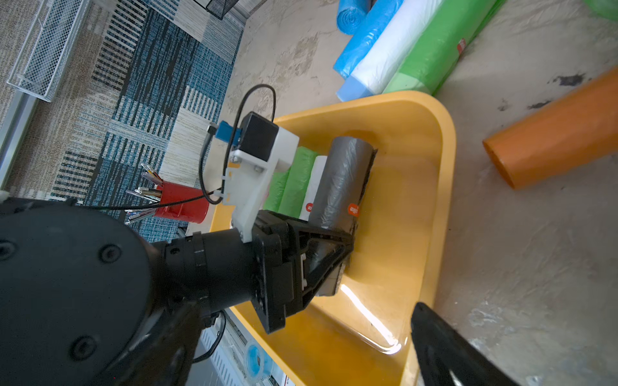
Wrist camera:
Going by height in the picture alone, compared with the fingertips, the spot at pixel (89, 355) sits lower.
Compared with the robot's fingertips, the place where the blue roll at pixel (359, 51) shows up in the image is higher.
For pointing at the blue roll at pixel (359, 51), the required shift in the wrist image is up.
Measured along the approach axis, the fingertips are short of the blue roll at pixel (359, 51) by 25.9 cm.
